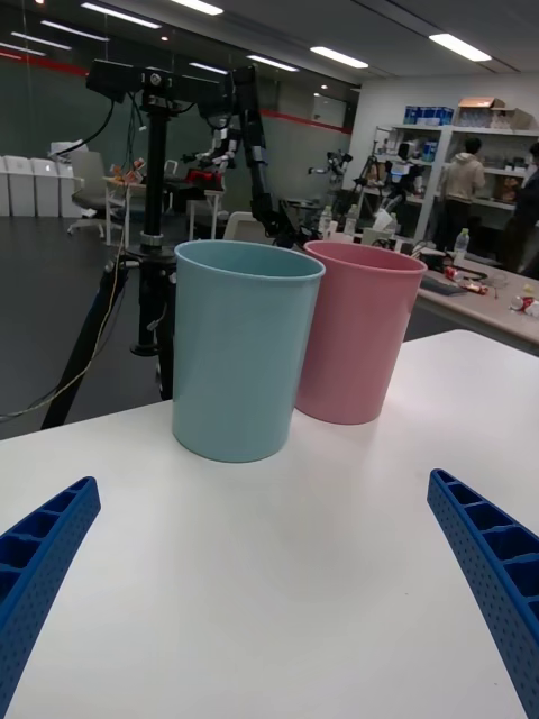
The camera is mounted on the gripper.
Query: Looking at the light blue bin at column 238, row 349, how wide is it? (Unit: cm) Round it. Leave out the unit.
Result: 14
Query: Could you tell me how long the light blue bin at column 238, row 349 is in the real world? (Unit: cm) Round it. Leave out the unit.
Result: 27
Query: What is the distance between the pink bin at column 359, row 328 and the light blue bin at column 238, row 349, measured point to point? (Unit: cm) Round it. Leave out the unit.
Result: 18
